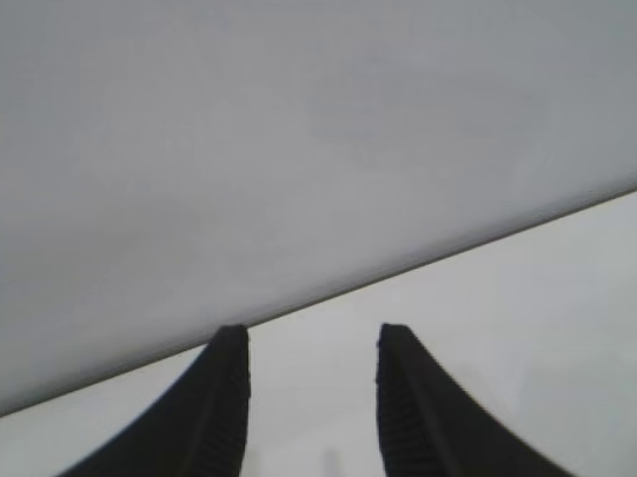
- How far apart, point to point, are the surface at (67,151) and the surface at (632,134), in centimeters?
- Around 25.5 cm.
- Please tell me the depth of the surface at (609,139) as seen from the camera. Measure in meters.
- Around 0.292 m.
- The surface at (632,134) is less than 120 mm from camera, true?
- No.
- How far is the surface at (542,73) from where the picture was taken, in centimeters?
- Around 23.6 cm.
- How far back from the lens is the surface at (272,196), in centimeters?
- Around 23.6 cm.
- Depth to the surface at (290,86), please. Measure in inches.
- Around 7.7 in.
